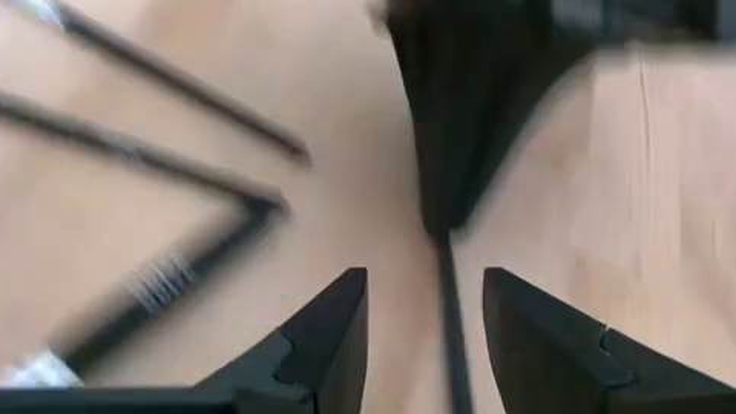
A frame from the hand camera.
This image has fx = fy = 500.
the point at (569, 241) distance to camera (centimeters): 19.2
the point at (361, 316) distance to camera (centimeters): 8.6
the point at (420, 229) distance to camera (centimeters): 18.0
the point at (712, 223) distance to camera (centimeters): 21.4
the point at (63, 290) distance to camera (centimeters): 14.5
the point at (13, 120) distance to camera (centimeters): 16.7
